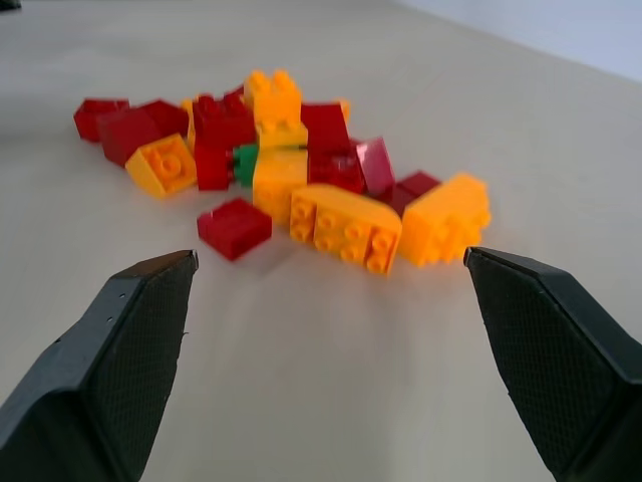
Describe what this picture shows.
A pile of red and yellow-orange toy building blocks, with a bit of green, sits on a pale surface in front of two dark gripper fingers.
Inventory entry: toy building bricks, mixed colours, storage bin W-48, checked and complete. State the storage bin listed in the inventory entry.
W-48
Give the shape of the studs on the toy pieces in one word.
round
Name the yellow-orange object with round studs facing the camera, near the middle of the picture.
a toy building block
The green block at <245, 165> is how far from the point at <555, 400>? Give it in millimetres.
about 202 mm
